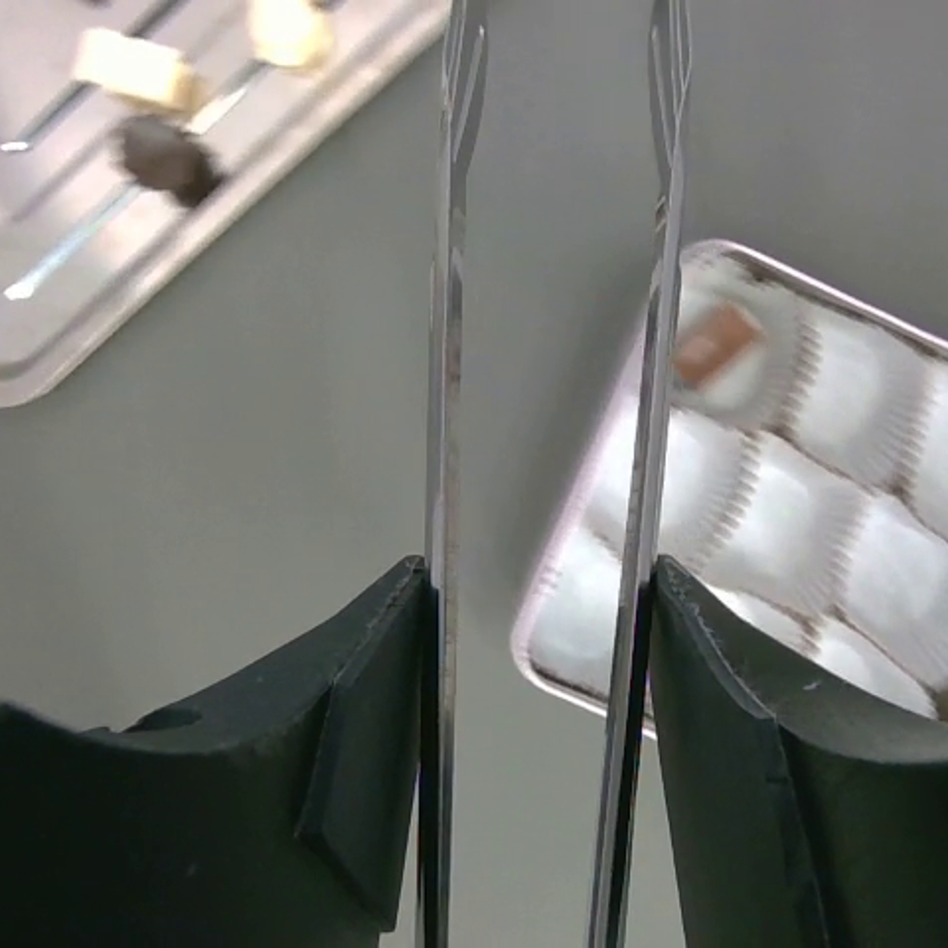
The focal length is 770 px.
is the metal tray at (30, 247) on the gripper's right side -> no
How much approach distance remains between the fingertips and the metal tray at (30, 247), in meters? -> Still 0.208 meters.
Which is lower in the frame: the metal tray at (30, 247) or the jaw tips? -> The jaw tips are lower in the frame.
